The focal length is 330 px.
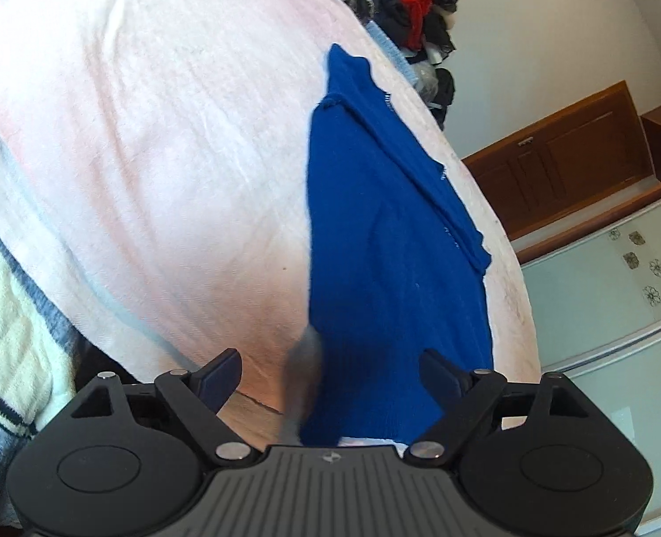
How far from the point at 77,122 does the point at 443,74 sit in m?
2.512

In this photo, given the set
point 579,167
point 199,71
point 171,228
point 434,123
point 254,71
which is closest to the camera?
point 171,228

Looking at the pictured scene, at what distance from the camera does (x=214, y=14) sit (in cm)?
22.1

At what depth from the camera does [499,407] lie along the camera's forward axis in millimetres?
84

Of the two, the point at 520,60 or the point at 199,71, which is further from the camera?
the point at 520,60

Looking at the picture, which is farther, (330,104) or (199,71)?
(330,104)

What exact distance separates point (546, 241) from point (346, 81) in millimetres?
1686

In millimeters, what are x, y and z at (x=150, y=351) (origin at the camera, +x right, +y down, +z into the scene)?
(-87, 40, 139)

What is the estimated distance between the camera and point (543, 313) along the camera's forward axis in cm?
133.9

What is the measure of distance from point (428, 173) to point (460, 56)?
219.7 centimetres

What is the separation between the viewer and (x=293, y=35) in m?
0.333

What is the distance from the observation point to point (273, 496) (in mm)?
45

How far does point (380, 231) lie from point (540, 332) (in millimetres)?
1391

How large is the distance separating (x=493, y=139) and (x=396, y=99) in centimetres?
218.6

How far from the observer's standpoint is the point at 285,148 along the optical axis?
0.805 feet

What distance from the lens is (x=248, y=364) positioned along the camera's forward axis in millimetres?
165

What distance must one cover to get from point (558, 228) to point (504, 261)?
219.0cm

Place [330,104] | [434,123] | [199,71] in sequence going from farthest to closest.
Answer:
1. [434,123]
2. [330,104]
3. [199,71]

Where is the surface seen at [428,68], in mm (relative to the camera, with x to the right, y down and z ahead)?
(636, -1305, 1799)

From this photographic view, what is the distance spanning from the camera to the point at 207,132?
0.617 feet

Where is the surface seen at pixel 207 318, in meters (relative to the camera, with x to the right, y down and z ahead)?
(-0.062, 0.025, 0.158)

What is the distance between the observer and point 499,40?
177.1 centimetres

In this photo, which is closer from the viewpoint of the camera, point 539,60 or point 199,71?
point 199,71
